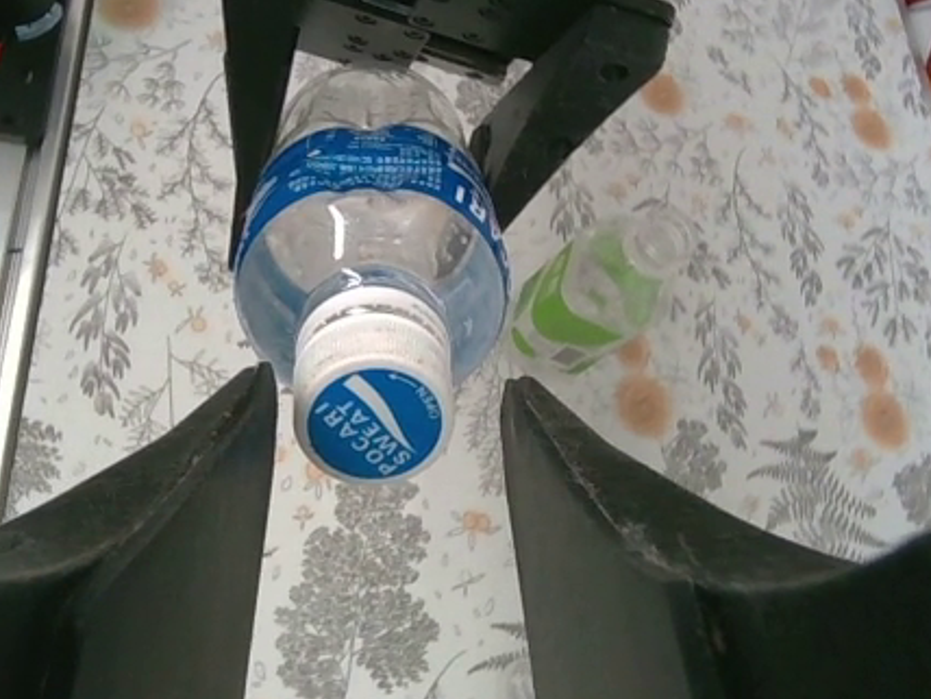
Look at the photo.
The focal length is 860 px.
the white cap at (373, 379) width (real) ... 1.1 inches
the white cap at (373, 379) ↔ the bottle at (373, 271) distance ... 1.3 inches
